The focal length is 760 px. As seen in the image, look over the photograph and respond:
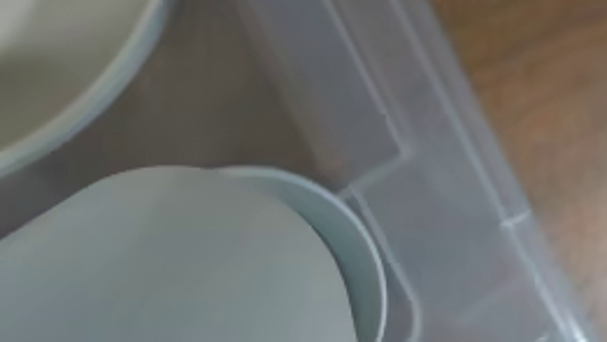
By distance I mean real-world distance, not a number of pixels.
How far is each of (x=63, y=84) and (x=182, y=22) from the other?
7.6cm

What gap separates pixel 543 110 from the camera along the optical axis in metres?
0.336

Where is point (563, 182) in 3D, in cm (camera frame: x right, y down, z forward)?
(11.9, 0.5, 33.6)

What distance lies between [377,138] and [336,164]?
0.021 meters

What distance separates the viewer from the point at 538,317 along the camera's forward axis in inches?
13.07

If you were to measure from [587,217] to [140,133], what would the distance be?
0.657ft

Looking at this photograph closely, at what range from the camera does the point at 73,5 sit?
280 mm

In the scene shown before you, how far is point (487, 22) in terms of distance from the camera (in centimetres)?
33.6

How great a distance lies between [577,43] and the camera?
1.113 ft

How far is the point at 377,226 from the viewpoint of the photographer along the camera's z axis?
0.327 m

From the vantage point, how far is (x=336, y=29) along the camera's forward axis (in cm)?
33.0

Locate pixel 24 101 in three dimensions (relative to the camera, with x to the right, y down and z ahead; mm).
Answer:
(-93, -23, 269)

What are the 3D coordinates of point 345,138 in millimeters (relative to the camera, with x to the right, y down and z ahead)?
(19, -14, 328)

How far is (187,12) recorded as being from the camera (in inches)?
12.72

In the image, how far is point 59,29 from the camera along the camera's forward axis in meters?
0.282
